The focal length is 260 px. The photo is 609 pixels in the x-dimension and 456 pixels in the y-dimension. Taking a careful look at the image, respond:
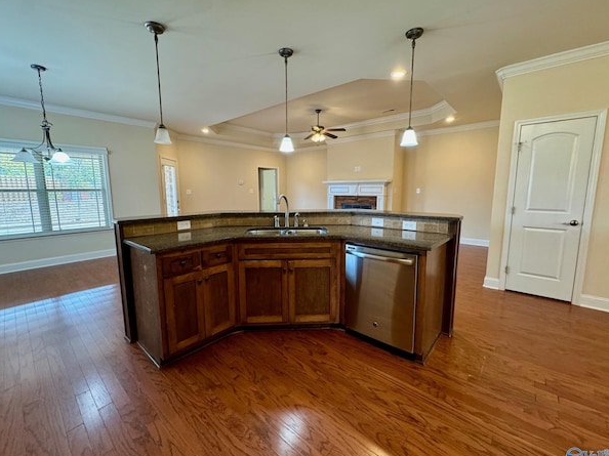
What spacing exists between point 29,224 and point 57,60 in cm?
286

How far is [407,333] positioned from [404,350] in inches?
5.9

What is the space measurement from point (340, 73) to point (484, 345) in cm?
314

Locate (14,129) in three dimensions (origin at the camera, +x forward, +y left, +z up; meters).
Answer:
(3.93, 4.39, 1.50)

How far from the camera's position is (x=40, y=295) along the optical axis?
127 inches

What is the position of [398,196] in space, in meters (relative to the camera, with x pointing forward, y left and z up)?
(6.50, -2.31, 0.79)

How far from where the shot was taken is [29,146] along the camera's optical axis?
405 centimetres

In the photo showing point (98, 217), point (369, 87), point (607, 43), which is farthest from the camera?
point (98, 217)

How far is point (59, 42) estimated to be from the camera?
7.85 ft

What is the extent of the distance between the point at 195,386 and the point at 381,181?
554 centimetres

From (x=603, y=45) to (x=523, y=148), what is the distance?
1039 mm

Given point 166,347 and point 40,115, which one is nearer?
point 166,347

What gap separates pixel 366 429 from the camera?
1.44 m

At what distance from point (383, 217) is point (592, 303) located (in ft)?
8.14

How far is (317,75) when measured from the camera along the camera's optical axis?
3.17m

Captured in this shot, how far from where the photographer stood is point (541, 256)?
10.3ft

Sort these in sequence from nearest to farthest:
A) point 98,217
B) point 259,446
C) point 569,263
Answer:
point 259,446, point 569,263, point 98,217

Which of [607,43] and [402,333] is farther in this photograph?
[607,43]

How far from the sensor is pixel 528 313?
2788 mm

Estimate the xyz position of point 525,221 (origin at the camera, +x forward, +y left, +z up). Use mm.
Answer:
(3193, -2646, 80)

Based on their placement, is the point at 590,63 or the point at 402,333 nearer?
the point at 402,333

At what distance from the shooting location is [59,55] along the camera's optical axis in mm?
2641

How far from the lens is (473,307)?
9.51 feet
